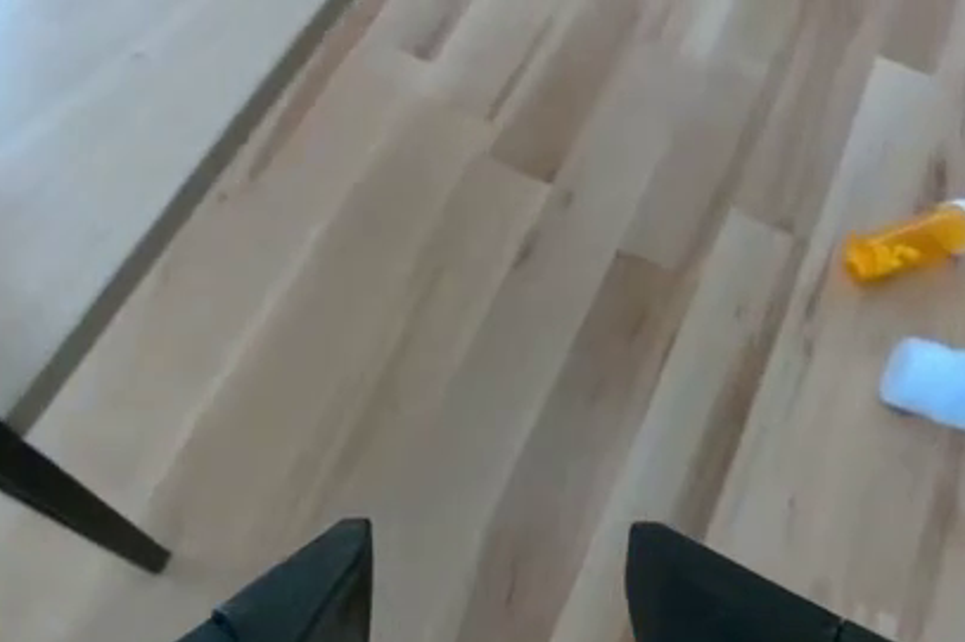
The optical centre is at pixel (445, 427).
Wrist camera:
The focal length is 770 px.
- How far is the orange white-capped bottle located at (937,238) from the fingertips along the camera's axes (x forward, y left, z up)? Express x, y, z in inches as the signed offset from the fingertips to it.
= (10.6, -9.3, 4.4)
